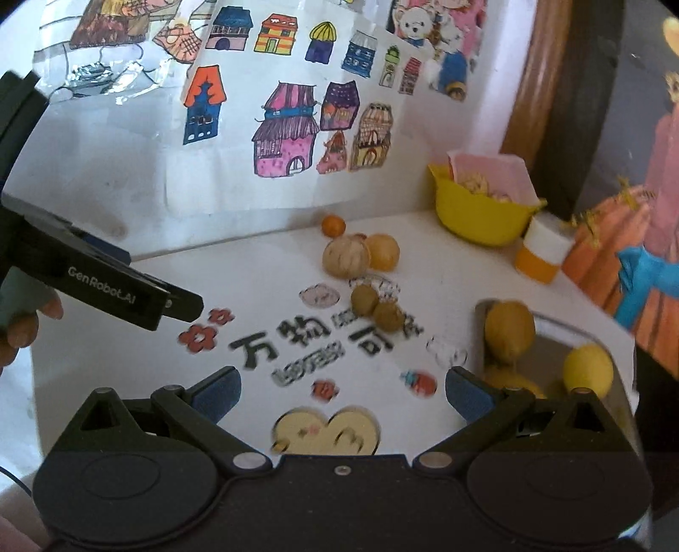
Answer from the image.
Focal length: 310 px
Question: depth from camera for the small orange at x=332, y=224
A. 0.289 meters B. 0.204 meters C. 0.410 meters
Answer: C

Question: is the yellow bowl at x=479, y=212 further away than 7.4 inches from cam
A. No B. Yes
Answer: B

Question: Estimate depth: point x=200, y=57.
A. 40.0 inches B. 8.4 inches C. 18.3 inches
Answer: B

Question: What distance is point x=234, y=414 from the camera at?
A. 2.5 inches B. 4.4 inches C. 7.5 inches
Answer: C

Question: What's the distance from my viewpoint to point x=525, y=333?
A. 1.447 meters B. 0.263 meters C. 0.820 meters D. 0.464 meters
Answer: B

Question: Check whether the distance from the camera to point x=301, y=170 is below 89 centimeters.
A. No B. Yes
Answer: B

